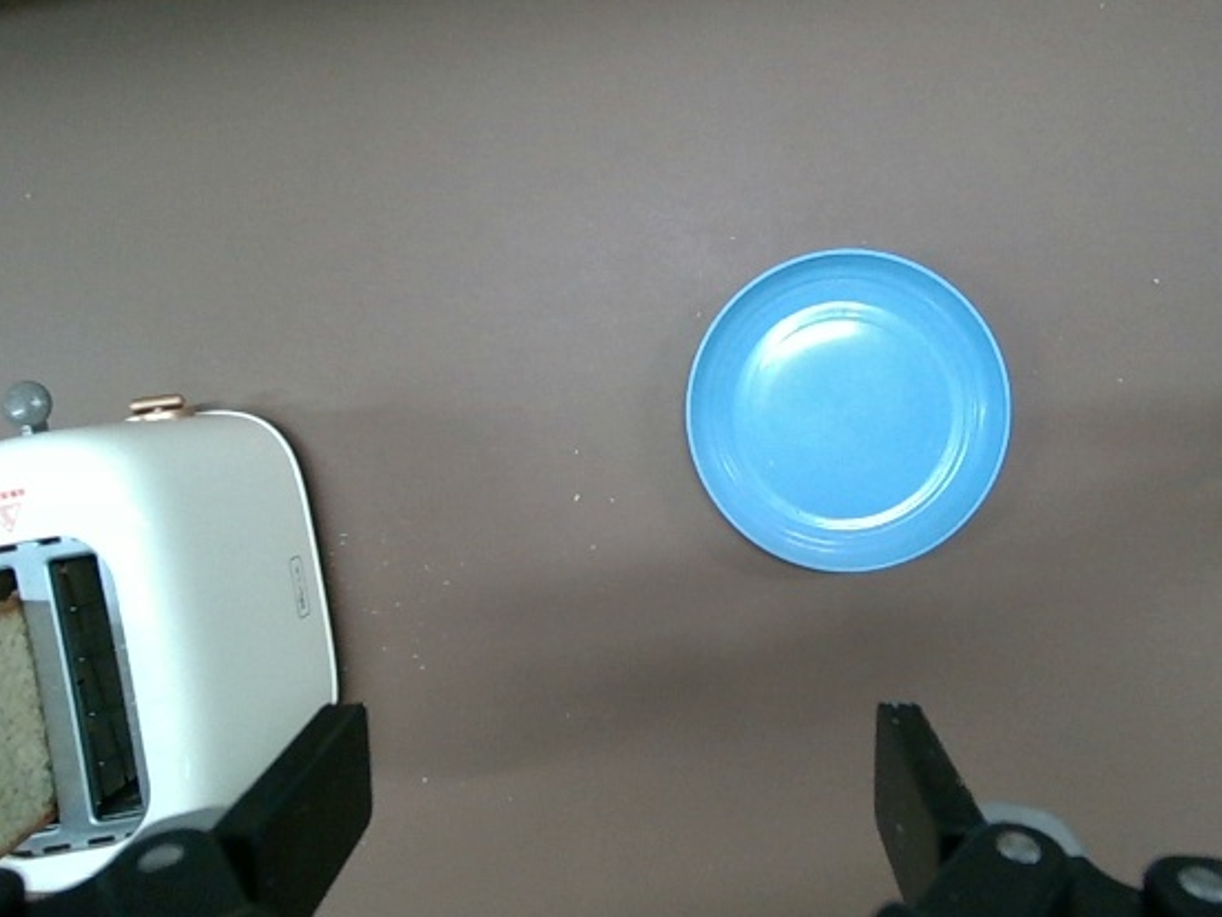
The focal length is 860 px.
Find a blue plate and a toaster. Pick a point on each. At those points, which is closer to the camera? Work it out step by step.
Blue plate: pixel (846, 386), depth ≈ 54.4 cm
Toaster: pixel (149, 534), depth ≈ 41.5 cm
Compare the depths: 41.5 < 54.4
Answer: toaster
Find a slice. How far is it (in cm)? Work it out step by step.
Pixel: (12, 805)
Opposite edges: (9, 599), (9, 849)
Apparent size = 849 − 599 = 250 px
Real size ≈ 11.2 cm
Depth = focal length × real size ÷ apparent size = 860 × 11.2 ÷ 250 = 38.5 cm
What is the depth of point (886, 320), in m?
0.540
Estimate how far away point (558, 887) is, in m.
0.566
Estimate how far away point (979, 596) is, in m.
0.550
